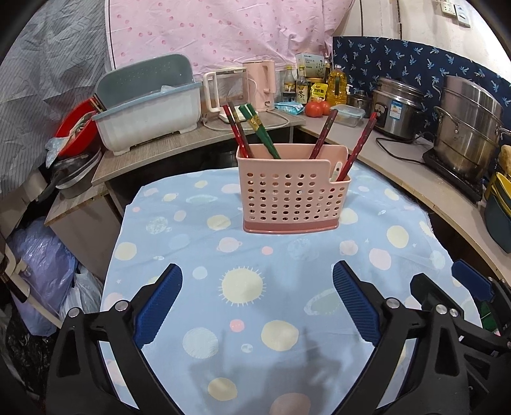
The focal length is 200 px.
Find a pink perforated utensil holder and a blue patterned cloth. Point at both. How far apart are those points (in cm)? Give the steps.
Pink perforated utensil holder: at (290, 195), depth ≈ 30.4 cm
Blue patterned cloth: at (258, 333), depth ≈ 21.8 cm
Gap in the image plane ≈ 19.0 cm
Depth gap = 30.4 − 21.8 = 8.6 cm
Total distance = √(gap in the image plane² + depth gap²) = √(19.0² + 8.6²) = 20.9 cm
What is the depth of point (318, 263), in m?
0.298
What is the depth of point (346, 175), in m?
0.312
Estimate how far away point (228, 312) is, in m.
0.243
